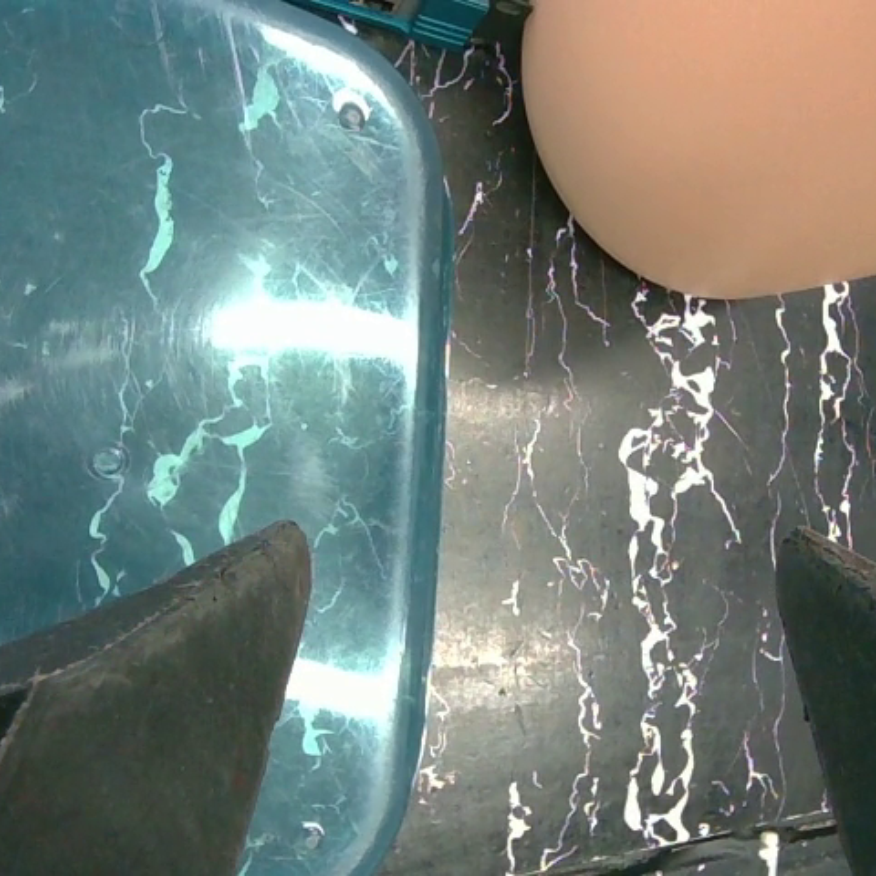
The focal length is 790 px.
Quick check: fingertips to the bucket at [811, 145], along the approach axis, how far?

148 millimetres.

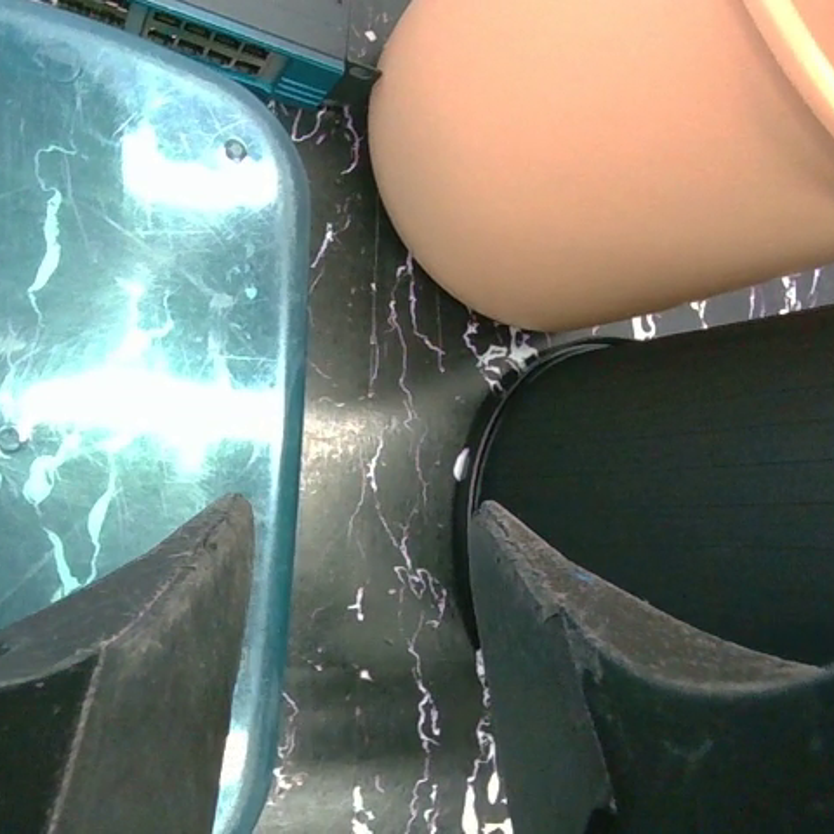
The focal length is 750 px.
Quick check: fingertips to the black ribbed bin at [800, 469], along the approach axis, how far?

72 millimetres.

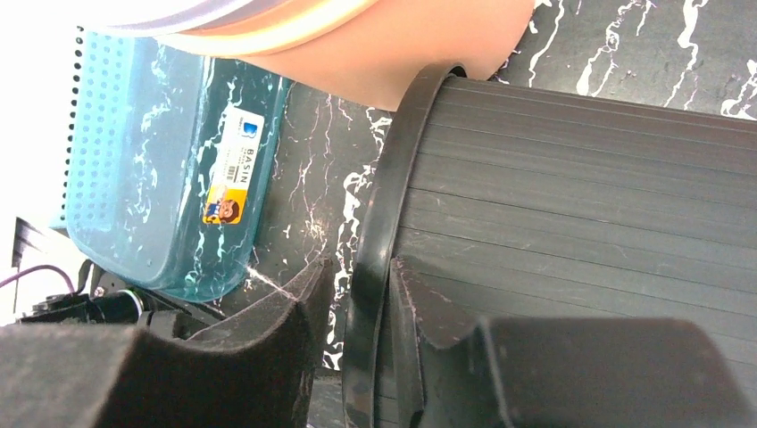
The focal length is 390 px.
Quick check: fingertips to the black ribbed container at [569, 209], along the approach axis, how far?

14 millimetres.

